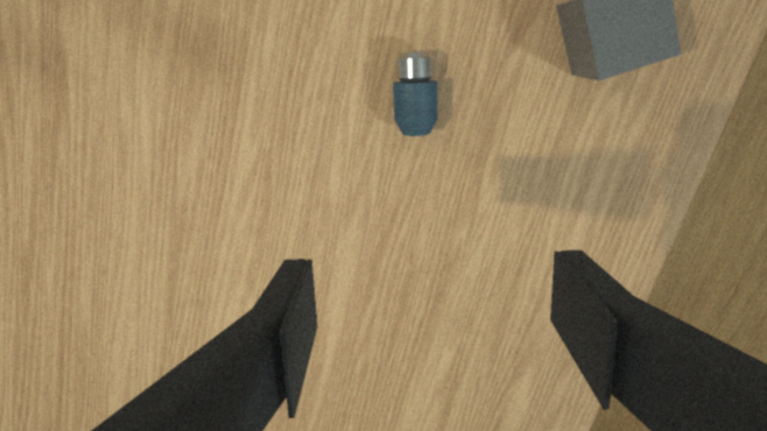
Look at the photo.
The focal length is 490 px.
EE-frame delta to the block at pixel (620, 27)	0.085 metres right, 0.074 metres up and 0.091 metres forward
EE-frame delta to the point at (465, 344)	0.034 metres right, 0.105 metres down and 0.131 metres forward
camera depth of the plug at pixel (415, 94)	0.227 metres
Fingers up or down in cam image for the plug at pixel (415, 94)	up
required lateral move for the point at (22, 284)	left
jaw tips to the point at (22, 284) forward along the gripper's pointing direction	0.135 metres
